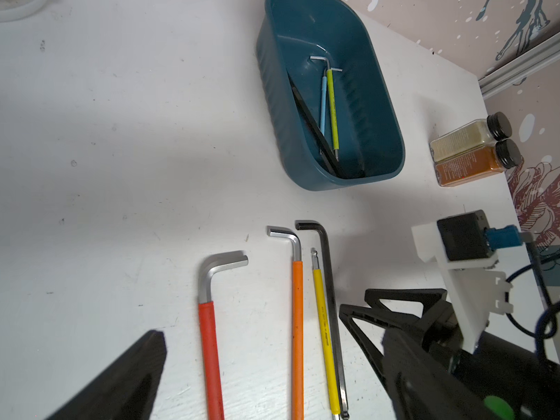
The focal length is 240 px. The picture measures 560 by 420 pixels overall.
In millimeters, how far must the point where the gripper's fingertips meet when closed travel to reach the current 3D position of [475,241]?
161

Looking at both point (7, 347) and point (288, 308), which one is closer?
point (7, 347)

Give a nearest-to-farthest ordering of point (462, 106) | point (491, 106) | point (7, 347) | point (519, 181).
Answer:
1. point (7, 347)
2. point (462, 106)
3. point (519, 181)
4. point (491, 106)

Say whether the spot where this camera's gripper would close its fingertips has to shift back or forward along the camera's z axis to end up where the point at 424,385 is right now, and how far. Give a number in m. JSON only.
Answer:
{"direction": "back", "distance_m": 0.023}

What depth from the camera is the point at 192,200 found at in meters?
0.240

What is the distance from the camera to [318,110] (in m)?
0.348

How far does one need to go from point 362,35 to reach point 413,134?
20.2 centimetres

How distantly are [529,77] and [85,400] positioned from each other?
3.160ft

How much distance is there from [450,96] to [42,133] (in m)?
0.730

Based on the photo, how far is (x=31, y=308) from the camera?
0.564 ft

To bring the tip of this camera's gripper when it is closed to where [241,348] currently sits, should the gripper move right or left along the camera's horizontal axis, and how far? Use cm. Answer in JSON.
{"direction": "left", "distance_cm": 3.6}

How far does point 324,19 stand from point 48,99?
34.3cm

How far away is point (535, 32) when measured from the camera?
0.580 meters

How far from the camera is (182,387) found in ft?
0.664

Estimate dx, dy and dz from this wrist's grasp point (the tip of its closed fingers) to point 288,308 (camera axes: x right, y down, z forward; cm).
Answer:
(1.0, 5.3, 16.5)

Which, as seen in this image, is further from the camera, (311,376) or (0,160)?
(311,376)

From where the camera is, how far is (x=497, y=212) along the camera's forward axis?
0.531 meters

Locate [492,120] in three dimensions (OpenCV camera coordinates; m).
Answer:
(0.337, -0.134, 0.378)

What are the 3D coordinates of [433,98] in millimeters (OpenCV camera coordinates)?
(336, -230, 519)

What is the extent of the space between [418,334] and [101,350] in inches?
10.10

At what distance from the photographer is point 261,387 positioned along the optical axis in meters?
0.231

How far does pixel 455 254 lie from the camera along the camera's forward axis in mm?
177

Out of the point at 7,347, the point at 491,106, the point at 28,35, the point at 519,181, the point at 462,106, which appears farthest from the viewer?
the point at 491,106

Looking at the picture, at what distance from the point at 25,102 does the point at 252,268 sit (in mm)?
246

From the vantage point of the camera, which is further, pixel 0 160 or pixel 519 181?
pixel 519 181

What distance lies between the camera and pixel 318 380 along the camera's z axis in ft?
0.849

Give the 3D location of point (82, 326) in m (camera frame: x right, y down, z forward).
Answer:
(-0.155, 0.085, 0.182)
